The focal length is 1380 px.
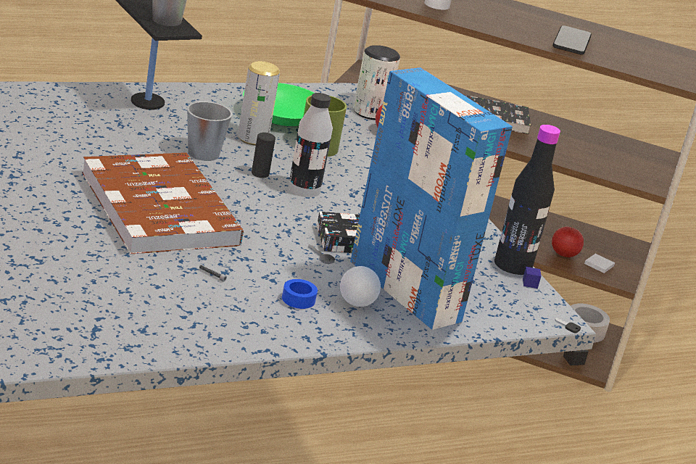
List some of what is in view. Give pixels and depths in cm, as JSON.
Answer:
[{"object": "bolt", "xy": [213, 272], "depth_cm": 193.0}, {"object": "ball", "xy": [360, 286], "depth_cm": 189.7}]

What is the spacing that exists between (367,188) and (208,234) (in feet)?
0.79

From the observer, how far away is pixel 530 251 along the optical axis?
2.08 metres

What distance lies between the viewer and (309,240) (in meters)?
2.07

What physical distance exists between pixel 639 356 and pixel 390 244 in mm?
1739

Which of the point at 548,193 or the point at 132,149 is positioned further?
the point at 132,149

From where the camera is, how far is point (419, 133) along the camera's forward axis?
1866 mm

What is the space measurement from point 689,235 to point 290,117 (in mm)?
2104

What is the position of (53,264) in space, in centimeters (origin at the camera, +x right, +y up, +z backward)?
(-40.2, -4.4, -188.7)

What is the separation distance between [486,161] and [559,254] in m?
1.56

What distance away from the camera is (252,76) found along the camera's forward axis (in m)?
2.27

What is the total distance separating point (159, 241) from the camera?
77.12 inches

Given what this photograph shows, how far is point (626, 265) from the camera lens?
3.35 metres

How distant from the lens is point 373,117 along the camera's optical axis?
8.224 ft

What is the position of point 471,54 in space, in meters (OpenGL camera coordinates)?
(0.470, 0.674, -5.251)

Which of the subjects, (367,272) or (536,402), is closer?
(367,272)

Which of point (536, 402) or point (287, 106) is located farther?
point (536, 402)

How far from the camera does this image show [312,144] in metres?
2.15
